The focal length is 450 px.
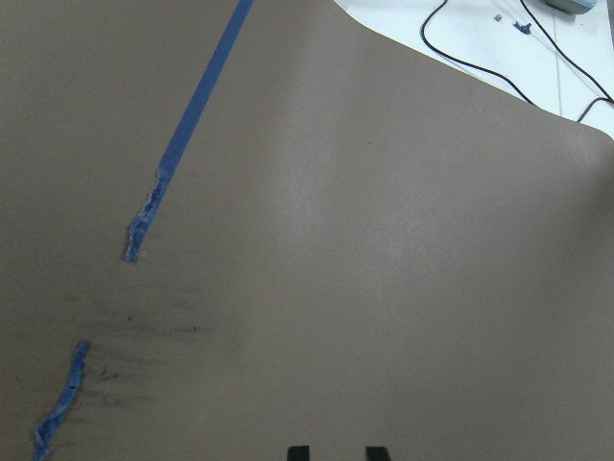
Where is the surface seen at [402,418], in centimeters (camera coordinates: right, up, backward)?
(5.3, -10.4, -25.0)

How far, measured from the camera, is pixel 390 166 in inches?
12.68

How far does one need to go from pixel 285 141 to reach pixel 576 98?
520 mm

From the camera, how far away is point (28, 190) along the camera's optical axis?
236 mm

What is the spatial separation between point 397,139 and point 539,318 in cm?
16.1

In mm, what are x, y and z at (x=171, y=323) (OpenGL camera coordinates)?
(-71, -47, -232)

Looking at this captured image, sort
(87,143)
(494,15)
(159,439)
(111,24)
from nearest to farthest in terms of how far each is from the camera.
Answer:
(159,439) < (87,143) < (111,24) < (494,15)

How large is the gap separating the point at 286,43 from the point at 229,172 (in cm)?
12.5

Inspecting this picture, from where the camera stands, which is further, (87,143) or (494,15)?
(494,15)

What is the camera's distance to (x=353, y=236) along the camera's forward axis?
288mm

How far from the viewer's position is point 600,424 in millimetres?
289

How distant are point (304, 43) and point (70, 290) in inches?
9.52

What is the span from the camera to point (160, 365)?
0.728 ft

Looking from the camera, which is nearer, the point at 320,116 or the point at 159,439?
the point at 159,439

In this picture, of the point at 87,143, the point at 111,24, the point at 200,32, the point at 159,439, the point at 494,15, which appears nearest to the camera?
the point at 159,439

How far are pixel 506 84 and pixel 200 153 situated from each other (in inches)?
18.54

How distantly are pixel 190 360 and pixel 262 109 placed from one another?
0.172 m

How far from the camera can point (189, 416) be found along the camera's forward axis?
21.7 cm

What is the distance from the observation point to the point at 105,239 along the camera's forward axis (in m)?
0.238

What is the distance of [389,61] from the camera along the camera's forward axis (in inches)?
14.45

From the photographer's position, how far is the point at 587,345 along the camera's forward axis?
313 mm

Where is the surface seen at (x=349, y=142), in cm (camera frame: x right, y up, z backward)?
(3.0, 6.5, -31.9)

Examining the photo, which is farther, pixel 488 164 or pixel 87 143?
pixel 488 164
